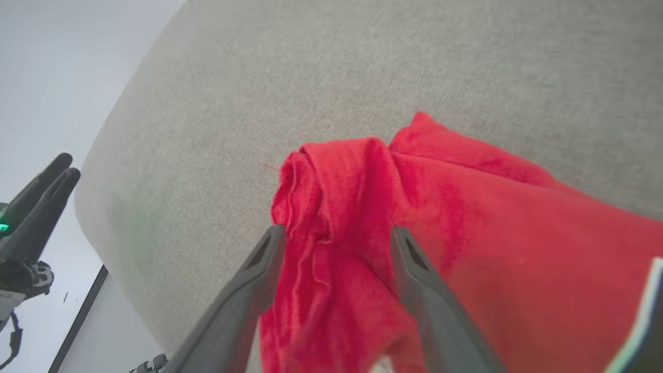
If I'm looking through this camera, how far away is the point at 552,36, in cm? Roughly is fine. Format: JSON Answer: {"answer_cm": 16}
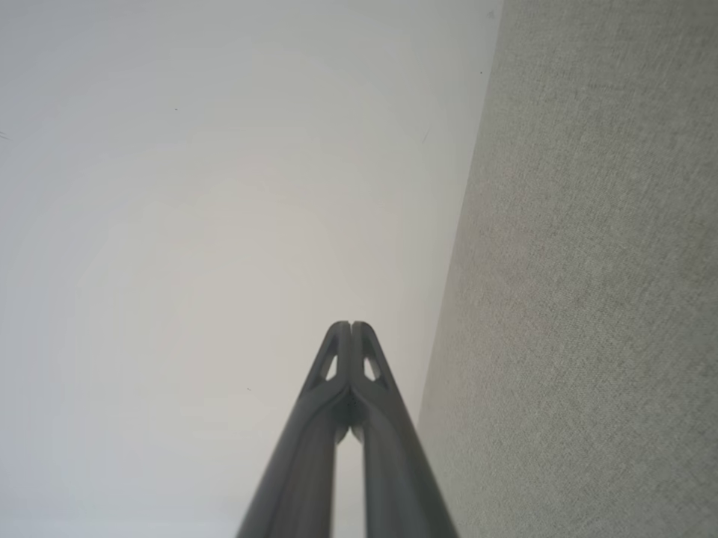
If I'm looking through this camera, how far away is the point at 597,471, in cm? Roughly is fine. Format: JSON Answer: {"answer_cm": 18}
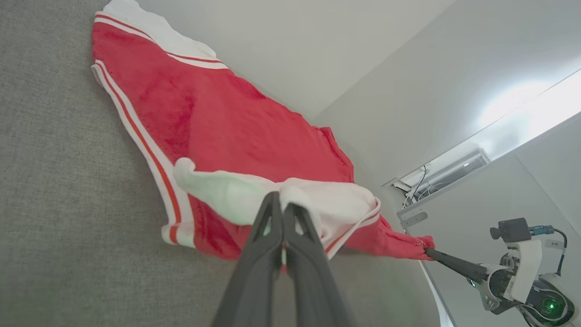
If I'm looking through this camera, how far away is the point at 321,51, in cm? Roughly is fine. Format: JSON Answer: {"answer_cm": 66}
